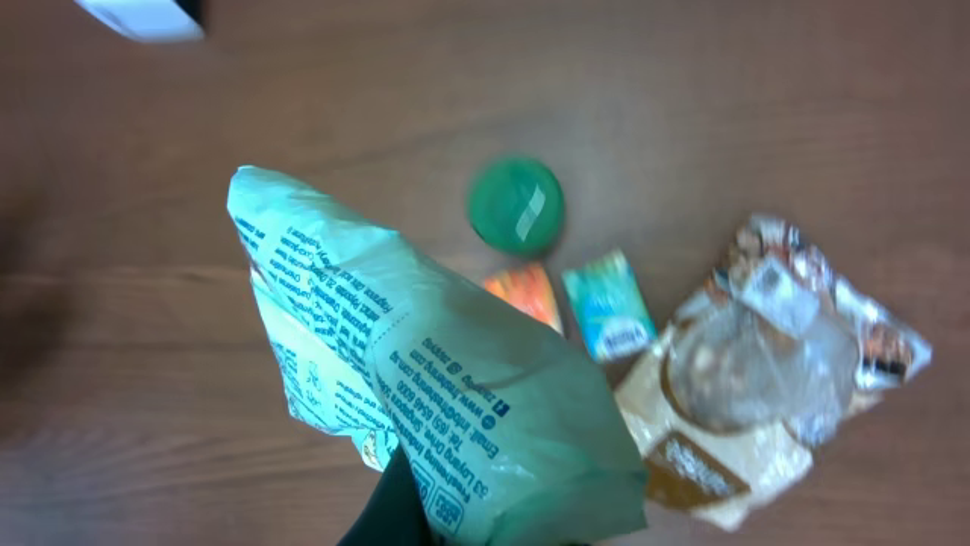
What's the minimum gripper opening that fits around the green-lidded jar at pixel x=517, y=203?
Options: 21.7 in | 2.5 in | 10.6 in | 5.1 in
2.5 in
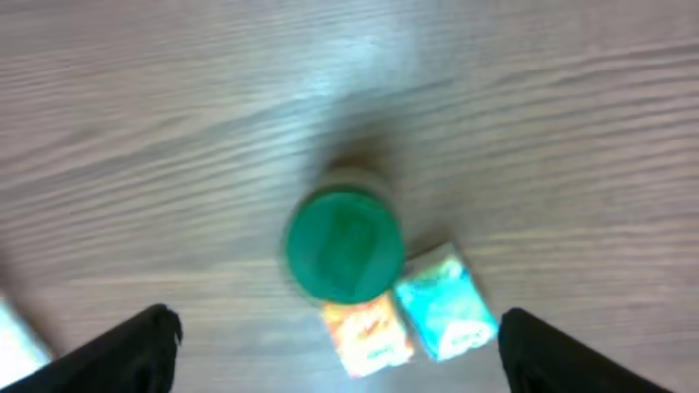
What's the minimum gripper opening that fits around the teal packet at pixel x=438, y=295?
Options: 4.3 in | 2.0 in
2.0 in
